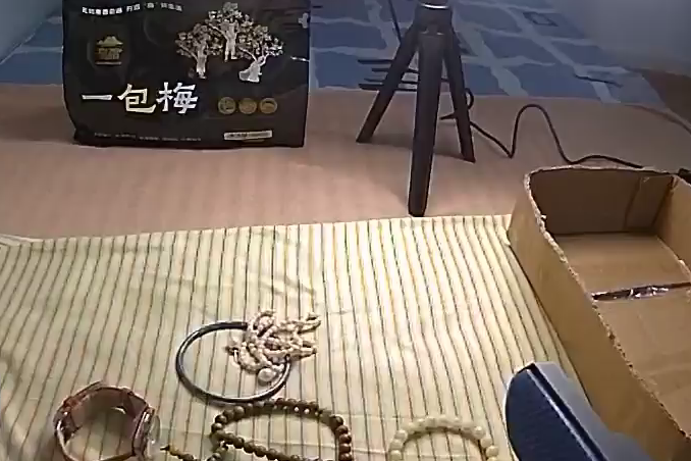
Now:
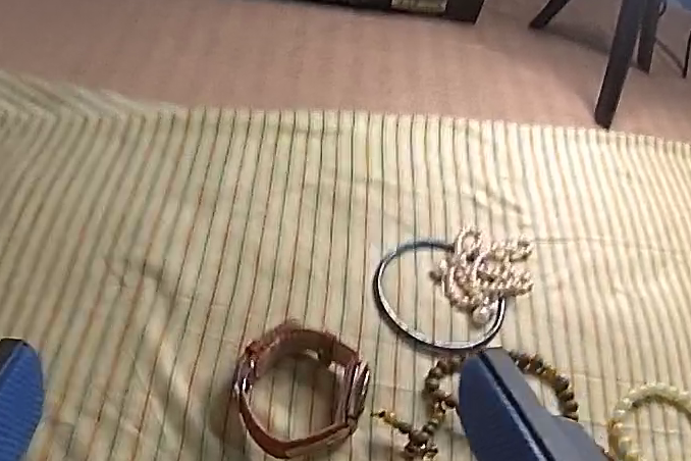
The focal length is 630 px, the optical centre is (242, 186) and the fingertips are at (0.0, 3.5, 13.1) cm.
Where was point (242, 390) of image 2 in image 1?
[63, 435]
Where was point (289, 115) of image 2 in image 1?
[122, 238]
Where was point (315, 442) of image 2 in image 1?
out of view
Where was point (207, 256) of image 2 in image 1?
[46, 345]
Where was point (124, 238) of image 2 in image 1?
out of view
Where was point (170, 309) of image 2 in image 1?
[16, 383]
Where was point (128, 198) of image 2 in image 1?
out of view
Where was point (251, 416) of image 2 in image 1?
[67, 453]
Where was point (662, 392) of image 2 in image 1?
[445, 423]
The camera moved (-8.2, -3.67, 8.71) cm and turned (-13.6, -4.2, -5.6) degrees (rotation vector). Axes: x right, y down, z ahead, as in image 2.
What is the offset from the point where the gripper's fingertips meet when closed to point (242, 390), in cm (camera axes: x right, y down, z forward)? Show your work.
In image 1: (63, 435)
Lens distortion: too large to triangulate
Depth ≈ 24.3 cm
Right of the camera ≈ 0.0 cm
Down from the camera ≈ 8.1 cm
From the fingertips = (right, down, depth) - fingertips = (0.0, 8.1, 24.3) - (0.0, 3.5, 13.1) = (0.0, 4.6, 11.2) cm
Between the fingers? no
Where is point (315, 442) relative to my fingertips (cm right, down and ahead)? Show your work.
In image 1: out of view, so can't triangulate
Depth ≈ 22.7 cm
Right of the camera ≈ 2.8 cm
Down from the camera ≈ 9.8 cm
From the fingertips = (right, down, depth) - fingertips = (2.8, 9.8, 22.7) - (0.0, 3.5, 13.1) = (2.8, 6.3, 9.6) cm
Between the fingers? no
